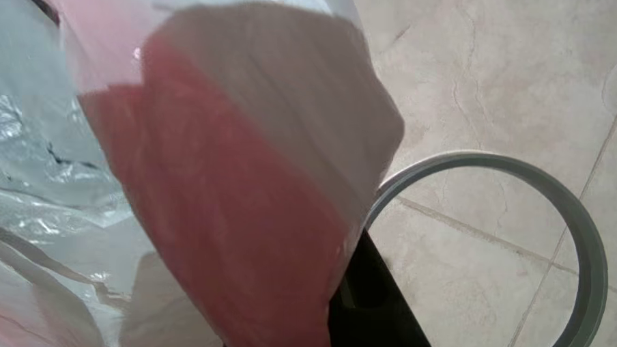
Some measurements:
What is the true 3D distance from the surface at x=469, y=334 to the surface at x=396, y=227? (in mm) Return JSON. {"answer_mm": 134}
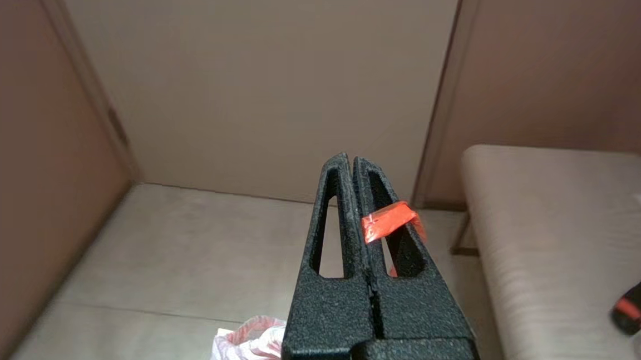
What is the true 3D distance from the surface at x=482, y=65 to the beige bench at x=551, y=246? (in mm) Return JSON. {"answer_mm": 500}
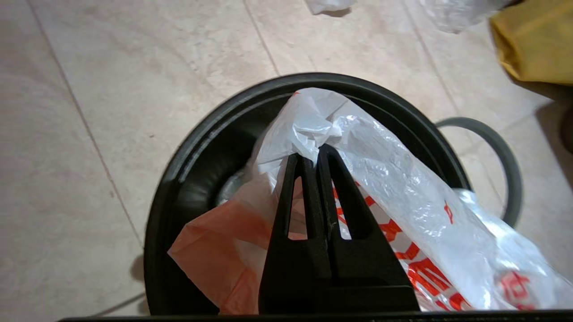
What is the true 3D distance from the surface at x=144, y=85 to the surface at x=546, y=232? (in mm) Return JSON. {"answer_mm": 797}
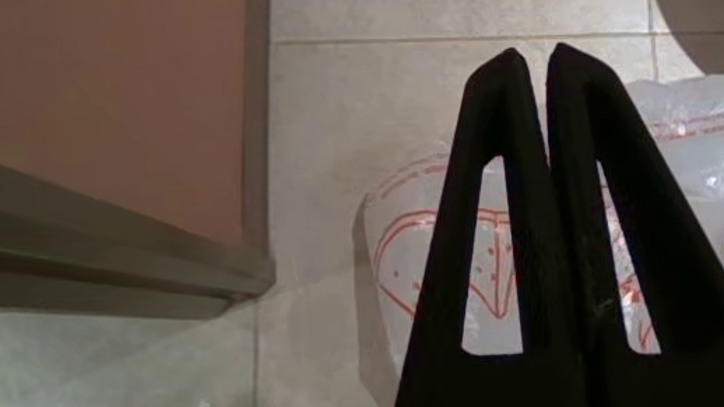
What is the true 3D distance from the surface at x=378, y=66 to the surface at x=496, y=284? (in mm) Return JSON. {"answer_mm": 221}
